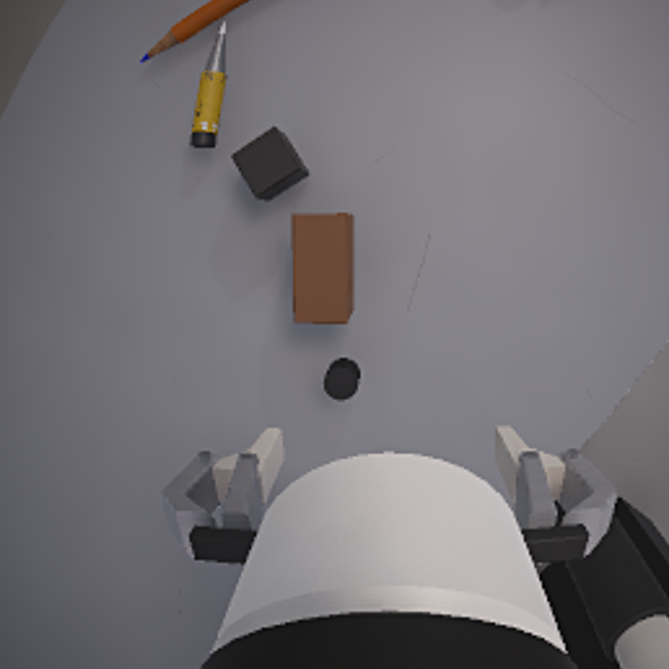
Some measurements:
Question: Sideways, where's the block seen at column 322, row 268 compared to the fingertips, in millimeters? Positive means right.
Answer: -37

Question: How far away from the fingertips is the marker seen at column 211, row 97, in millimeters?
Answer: 239

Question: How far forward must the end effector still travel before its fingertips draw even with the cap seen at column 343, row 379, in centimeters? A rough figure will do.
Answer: 12

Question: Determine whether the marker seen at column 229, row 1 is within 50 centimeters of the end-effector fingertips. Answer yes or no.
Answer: Yes

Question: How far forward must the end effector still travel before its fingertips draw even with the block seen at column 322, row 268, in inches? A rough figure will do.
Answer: 4

